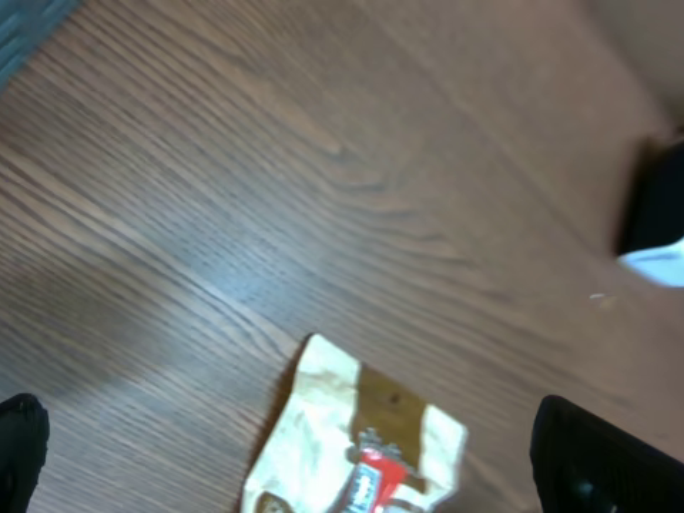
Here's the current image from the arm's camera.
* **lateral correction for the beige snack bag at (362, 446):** right: 48 millimetres
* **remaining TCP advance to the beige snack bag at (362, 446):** 128 millimetres
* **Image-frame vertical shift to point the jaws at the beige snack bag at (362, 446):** down
